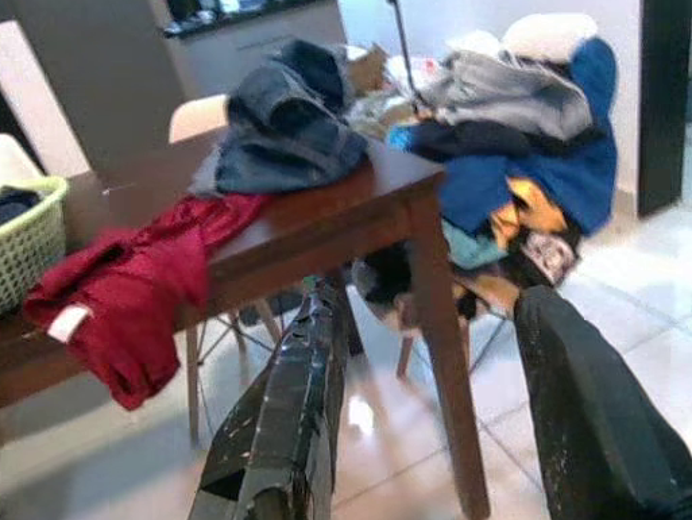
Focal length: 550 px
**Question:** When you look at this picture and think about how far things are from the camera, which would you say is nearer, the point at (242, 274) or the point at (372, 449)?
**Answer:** Looks like the point at (242, 274).

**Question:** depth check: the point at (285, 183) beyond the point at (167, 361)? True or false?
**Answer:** True.

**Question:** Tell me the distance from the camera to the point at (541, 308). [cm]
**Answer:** Around 9.2 centimeters.

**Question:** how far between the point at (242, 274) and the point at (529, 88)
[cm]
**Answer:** approx 51.1 centimeters

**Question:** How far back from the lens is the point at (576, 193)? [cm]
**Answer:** Around 80.7 centimeters.

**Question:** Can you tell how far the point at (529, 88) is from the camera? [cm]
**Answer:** Around 79.0 centimeters.

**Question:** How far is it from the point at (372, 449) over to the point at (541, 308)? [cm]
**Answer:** It's about 109.1 centimeters.

